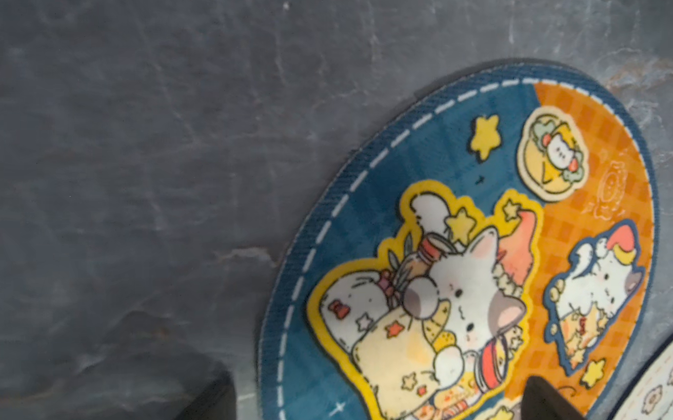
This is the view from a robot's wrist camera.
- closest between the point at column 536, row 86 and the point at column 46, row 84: The point at column 46, row 84.
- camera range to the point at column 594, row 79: 11 cm.
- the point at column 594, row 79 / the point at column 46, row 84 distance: 15 cm.
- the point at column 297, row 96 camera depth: 9 cm.
